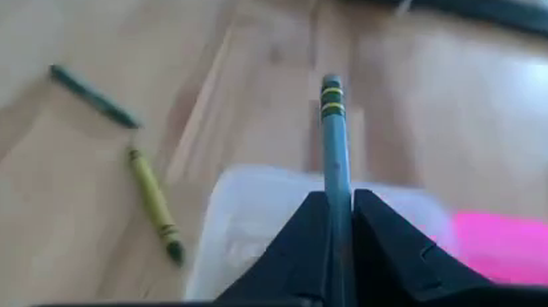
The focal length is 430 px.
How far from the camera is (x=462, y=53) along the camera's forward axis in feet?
1.462

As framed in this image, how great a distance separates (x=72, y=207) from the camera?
24.6 centimetres

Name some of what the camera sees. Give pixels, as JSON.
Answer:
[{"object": "green pencil", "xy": [333, 141]}, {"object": "clear box", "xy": [261, 207]}]

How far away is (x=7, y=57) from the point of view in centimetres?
32.2

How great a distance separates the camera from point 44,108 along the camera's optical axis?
0.963 ft

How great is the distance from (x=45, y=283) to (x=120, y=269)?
0.034 meters

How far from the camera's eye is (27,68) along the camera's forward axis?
0.318m

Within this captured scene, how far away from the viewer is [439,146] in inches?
13.22

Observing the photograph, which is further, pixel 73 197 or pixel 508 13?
pixel 508 13

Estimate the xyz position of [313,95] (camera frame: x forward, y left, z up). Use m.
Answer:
(0.354, -0.033, 0.049)

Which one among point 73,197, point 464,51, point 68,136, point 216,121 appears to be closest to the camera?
point 73,197

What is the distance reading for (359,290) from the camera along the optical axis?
3.30 inches

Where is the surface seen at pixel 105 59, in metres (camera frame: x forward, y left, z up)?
(0.340, 0.131, 0.074)

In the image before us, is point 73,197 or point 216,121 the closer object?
point 73,197

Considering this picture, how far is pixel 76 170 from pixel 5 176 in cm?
3.7

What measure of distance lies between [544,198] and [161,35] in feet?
1.105

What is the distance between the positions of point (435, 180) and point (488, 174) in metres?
0.050

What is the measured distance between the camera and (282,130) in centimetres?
31.8
